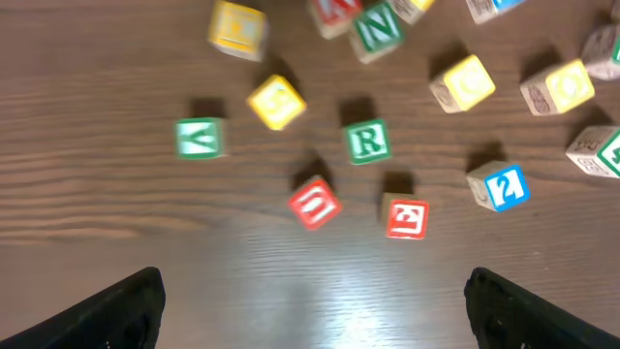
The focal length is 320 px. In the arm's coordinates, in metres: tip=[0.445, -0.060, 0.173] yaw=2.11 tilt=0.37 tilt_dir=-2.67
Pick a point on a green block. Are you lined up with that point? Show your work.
Green block: at (366, 136)
Spot straight below the gripper: (306, 202)
Gap right in the picture ~ 0.044 m
Gap up in the picture ~ 0.050 m
Picture right, in the arm's axes = (cos(yaw), sin(yaw)) = (cos(2.11), sin(2.11)) = (-0.513, 0.858)
Picture up, in the arm's axes = (-sin(yaw), cos(yaw)) = (-0.858, -0.513)
Move = gap right * picture right + gap up * picture up = 0.044 * (-0.513, 0.858) + 0.050 * (-0.858, -0.513) = (-0.065, 0.012) m
Target = tip + move = (0.445, -0.060) + (-0.065, 0.012) = (0.380, -0.048) m
Distance to move = sqrt((-0.065)**2 + 0.012**2) = 0.066 m
Lined up (within 0.02 m)? 0.066 >= 0.02, so no
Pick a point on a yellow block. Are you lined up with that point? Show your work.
Yellow block: at (468, 80)
Spot straight below the gripper: (306, 202)
Gap right in the picture ~ 0.118 m
Gap up in the picture ~ 0.092 m
Picture right, in the arm's axes = (cos(yaw), sin(yaw)) = (cos(2.11), sin(2.11)) = (-0.513, 0.858)
Picture up, in the arm's axes = (-sin(yaw), cos(yaw)) = (-0.858, -0.513)
Move = gap right * picture right + gap up * picture up = 0.118 * (-0.513, 0.858) + 0.092 * (-0.858, -0.513) = (-0.139, 0.054) m
Target = tip + move = (0.445, -0.060) + (-0.139, 0.054) = (0.306, -0.006) m
Distance to move = sqrt((-0.139)**2 + 0.054**2) = 0.149 m
Lined up (within 0.02 m)? 0.149 >= 0.02, so no
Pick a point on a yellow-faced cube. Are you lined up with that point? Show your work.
Yellow-faced cube: at (276, 102)
Spot straight below the gripper: (306, 202)
Gap right in the picture ~ -0.023 m
Gap up in the picture ~ 0.074 m
Picture right, in the arm's axes = (cos(yaw), sin(yaw)) = (cos(2.11), sin(2.11)) = (-0.513, 0.858)
Picture up, in the arm's axes = (-sin(yaw), cos(yaw)) = (-0.858, -0.513)
Move = gap right * picture right + gap up * picture up = -0.023 * (-0.513, 0.858) + 0.074 * (-0.858, -0.513) = (-0.052, -0.058) m
Target = tip + move = (0.445, -0.060) + (-0.052, -0.058) = (0.393, -0.118) m
Distance to move = sqrt((-0.052)**2 + (-0.058)**2) = 0.078 m
Lined up (within 0.02 m)? 0.078 >= 0.02, so no
